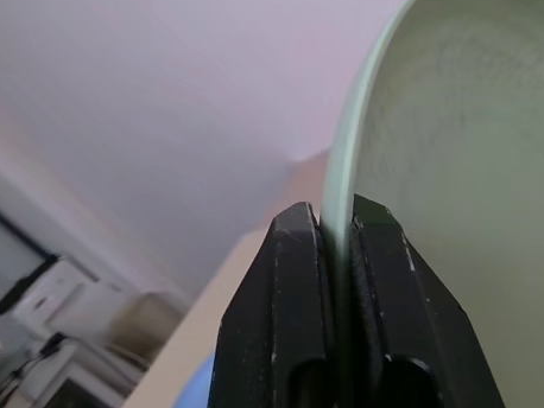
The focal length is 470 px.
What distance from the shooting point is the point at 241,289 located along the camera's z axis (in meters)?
0.070

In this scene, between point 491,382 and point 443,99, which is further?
point 443,99

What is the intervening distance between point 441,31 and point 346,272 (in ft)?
0.317

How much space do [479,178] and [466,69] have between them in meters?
0.036

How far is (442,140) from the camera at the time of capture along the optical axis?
0.468ft

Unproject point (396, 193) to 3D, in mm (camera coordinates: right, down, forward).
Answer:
(33, -3, 124)

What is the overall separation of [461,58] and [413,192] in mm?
51

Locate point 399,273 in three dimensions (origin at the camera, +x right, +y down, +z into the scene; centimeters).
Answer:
(1.9, 1.0, 6.9)

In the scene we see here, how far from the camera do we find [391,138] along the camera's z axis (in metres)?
0.126

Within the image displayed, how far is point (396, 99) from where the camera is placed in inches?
5.01

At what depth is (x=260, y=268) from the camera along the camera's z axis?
0.240 ft

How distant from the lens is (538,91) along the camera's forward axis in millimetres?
167

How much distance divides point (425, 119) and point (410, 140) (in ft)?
0.036

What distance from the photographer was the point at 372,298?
66 millimetres

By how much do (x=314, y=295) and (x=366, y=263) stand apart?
0.034 ft

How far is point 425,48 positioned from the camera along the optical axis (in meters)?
0.135

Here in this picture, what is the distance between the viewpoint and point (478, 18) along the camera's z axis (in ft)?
0.482

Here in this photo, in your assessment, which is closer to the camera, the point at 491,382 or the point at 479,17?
the point at 491,382

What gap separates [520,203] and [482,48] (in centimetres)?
5.6

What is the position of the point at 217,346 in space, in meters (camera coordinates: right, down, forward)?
(-0.007, 0.019, 0.064)
